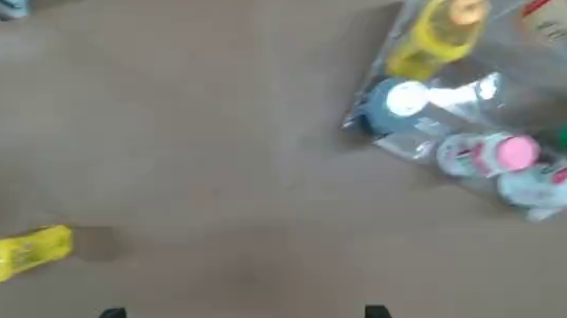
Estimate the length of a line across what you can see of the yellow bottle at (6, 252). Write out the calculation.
Real span ≈ 5.7 cm
Opposite edges: (4, 239), (11, 277)
Span in pixels = √((11 − 4)² + (277 − 239)²) = 39 px
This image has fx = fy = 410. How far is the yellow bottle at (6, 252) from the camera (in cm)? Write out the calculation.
Distance from the camera = focal length × real span ÷ span in pixels = 410 × 5.7 ÷ 39 = 59.9 cm
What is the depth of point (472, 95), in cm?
58.9
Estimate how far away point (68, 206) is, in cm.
73.5
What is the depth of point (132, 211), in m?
0.725
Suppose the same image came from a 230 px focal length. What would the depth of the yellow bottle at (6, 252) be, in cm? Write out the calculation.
Distance from the camera = focal length × real span ÷ span in pixels = 230 × 5.7 ÷ 39 = 33.6 cm
